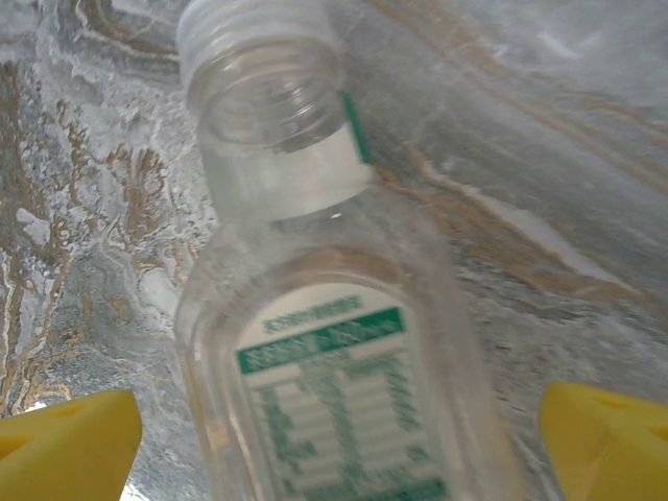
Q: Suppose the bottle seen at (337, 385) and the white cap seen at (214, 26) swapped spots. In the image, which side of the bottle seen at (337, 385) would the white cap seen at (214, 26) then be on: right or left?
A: Right.
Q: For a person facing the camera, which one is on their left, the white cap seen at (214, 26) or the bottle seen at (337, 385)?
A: The bottle.
